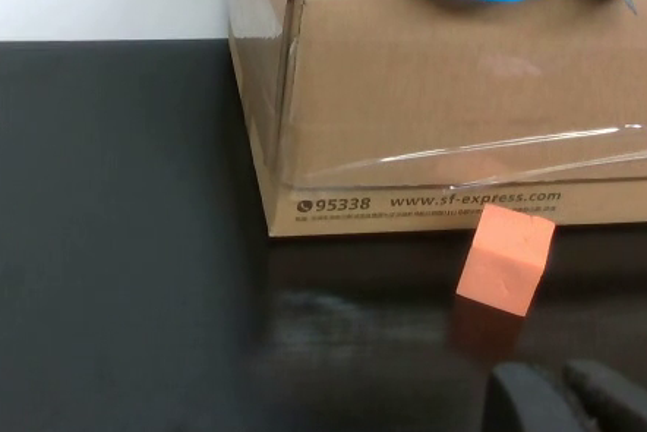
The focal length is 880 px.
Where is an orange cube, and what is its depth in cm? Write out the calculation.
Location: (507, 261)
Edges: (492, 305), (521, 214)
Span in pixels = sqrt((521 - 492)^2 + (305 - 214)^2) = 96 px
True span ≈ 5.0 cm
Distance = focal length * true span / span in pixels = 880 * 5.0 / 96 = 45.8 cm
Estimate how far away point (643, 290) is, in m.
0.480
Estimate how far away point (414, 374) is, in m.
0.432
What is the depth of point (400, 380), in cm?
42.9
